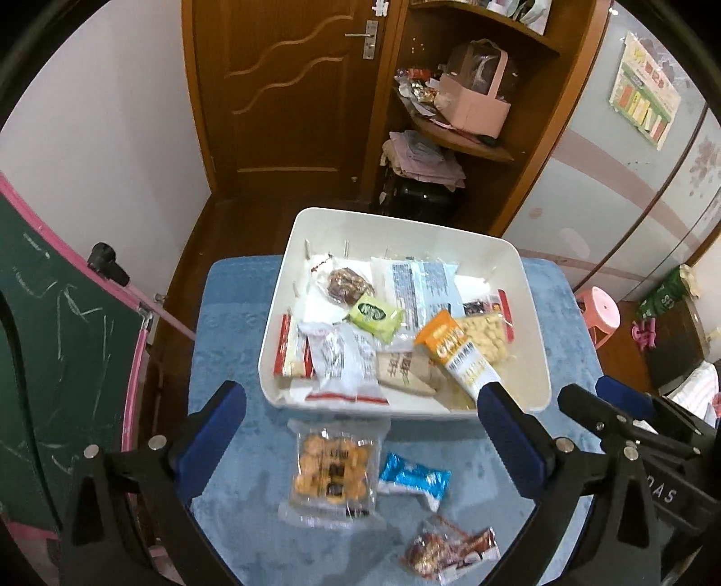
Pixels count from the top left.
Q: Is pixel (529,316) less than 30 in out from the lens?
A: Yes
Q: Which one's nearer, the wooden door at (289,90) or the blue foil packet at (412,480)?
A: blue foil packet
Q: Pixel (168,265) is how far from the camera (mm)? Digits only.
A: 994
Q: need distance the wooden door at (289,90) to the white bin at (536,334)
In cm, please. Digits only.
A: 128
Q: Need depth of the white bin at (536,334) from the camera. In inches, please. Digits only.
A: 12
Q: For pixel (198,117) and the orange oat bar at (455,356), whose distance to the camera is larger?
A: pixel (198,117)
